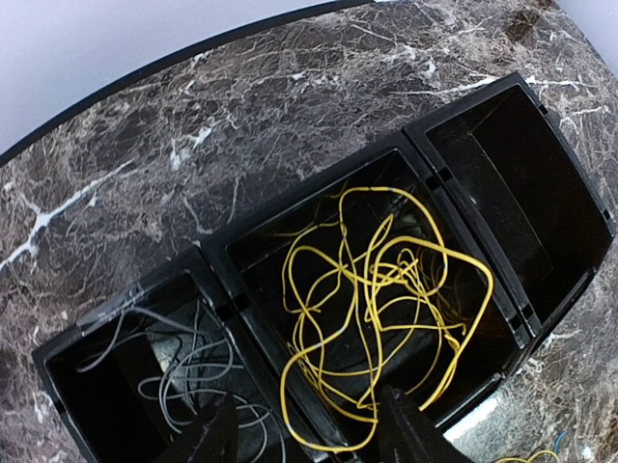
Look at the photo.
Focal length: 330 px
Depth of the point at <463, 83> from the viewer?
27 cm

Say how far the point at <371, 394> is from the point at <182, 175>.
21 cm

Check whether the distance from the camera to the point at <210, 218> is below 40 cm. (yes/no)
yes

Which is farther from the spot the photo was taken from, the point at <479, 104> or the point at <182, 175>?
the point at <182, 175>

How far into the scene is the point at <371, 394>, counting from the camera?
20 cm

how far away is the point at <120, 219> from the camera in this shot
23 cm

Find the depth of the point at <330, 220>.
23 cm

